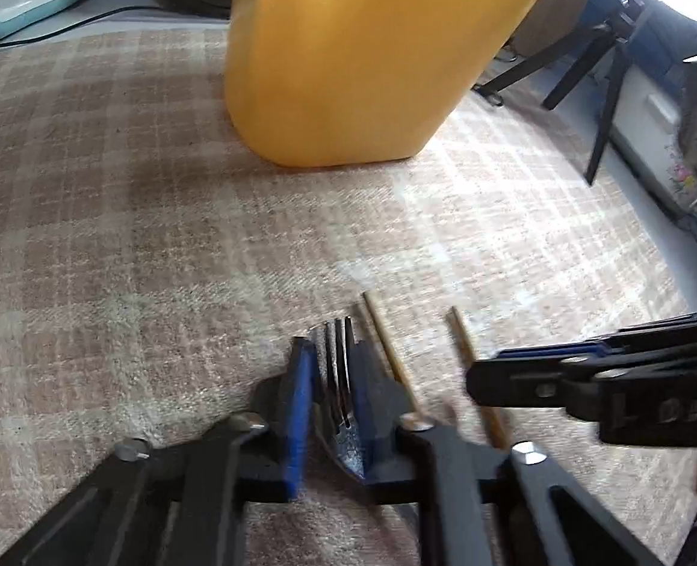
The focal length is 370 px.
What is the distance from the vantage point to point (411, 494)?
6.9cm

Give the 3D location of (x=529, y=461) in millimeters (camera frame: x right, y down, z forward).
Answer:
(39, 39, 67)

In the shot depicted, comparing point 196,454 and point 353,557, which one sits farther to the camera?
point 353,557

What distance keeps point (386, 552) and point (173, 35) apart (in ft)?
1.07

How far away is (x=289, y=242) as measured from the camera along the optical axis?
15.5cm

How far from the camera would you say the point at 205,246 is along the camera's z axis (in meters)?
0.14

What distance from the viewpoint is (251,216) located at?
15.4cm

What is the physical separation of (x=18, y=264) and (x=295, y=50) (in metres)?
0.14

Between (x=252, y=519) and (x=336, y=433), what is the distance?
4.2 centimetres

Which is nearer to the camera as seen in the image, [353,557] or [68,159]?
[353,557]

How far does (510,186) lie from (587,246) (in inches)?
3.34

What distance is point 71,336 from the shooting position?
103 mm

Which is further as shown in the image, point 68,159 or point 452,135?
point 452,135

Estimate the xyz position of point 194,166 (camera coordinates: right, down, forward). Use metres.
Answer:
(-0.071, -0.054, 0.156)

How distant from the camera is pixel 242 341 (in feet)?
0.42

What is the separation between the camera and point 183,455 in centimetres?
7.2

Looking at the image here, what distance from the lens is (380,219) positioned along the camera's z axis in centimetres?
18.1

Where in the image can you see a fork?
[339,358]
